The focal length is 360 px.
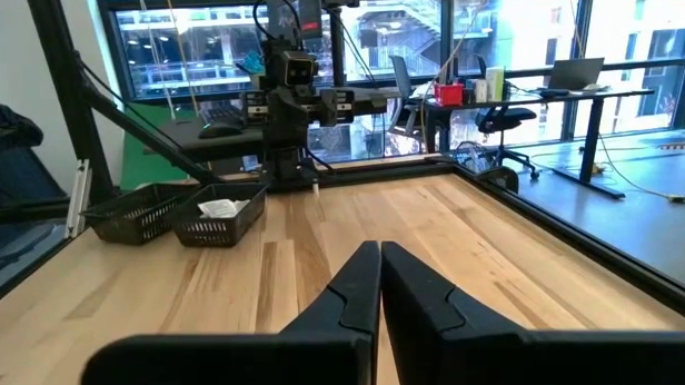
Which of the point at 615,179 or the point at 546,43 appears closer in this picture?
the point at 615,179

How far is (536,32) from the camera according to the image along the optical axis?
3402 mm

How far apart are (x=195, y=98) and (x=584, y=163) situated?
3444mm

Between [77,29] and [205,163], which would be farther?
[77,29]

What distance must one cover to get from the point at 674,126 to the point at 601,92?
218.6 cm

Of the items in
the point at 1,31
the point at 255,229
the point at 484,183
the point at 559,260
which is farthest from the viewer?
the point at 1,31

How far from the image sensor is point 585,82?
272.3cm

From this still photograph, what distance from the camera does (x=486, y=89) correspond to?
7.693ft

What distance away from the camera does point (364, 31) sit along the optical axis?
339.7 cm

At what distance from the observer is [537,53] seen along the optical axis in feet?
11.35

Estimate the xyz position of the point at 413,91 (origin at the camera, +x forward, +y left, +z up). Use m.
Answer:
(3.394, -0.670, 0.952)

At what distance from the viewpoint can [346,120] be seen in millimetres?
610

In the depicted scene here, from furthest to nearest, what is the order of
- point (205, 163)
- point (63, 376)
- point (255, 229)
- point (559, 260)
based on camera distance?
point (205, 163) > point (255, 229) > point (559, 260) > point (63, 376)

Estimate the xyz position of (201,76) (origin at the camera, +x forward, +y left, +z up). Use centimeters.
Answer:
(317.8, 123.4, 102.1)

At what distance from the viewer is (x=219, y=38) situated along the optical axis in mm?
3131

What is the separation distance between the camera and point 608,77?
364.4 centimetres

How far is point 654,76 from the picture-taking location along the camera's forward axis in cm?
369.5

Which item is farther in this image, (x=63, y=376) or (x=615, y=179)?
(x=615, y=179)

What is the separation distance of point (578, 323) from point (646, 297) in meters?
0.09

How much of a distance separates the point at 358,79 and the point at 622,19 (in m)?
2.69

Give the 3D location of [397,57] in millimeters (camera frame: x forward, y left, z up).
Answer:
(3373, -520, 1271)

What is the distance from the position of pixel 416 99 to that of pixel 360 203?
245.3 cm

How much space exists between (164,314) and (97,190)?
1.414 ft
